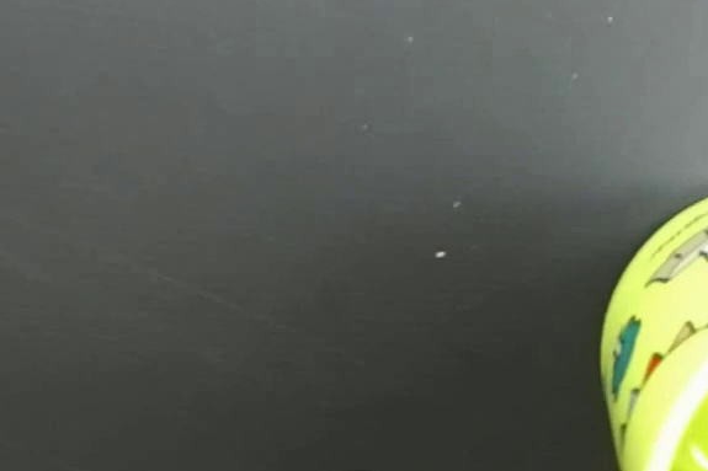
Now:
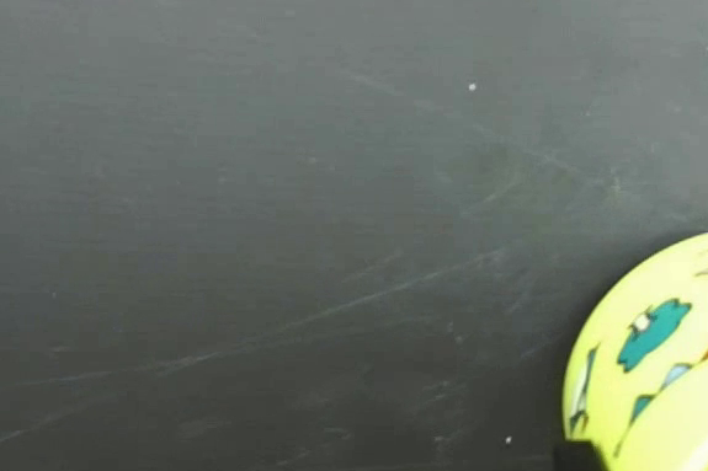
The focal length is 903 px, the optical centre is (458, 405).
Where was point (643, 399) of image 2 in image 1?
moved
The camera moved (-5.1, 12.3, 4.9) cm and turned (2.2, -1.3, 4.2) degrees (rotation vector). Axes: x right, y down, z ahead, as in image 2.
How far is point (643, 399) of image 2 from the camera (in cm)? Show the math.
Match in image 1: it moved, so can't triangulate
Depth by eye ~ 15.8 cm
